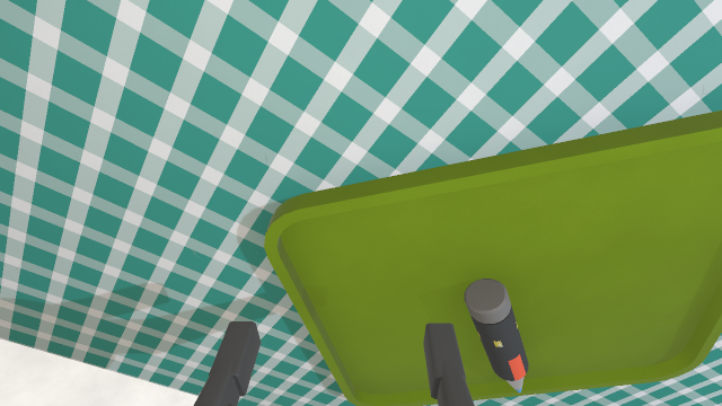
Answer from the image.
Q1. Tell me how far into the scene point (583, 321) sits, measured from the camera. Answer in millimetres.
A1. About 180 millimetres

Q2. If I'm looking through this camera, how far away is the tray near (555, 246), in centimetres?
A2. About 14.9 centimetres

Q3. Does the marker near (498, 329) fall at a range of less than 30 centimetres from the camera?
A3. Yes

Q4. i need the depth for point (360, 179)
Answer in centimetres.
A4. About 13.3 centimetres

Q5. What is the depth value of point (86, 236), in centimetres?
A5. About 15.2 centimetres

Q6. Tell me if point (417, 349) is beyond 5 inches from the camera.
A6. Yes

